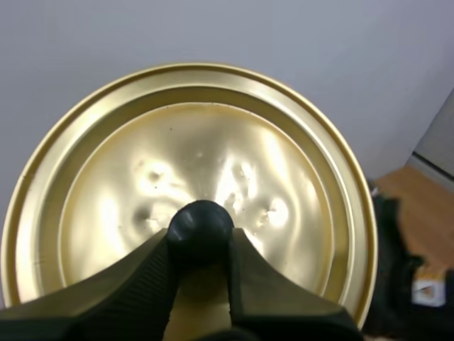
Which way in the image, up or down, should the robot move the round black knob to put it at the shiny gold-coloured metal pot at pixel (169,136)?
up
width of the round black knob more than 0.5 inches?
yep
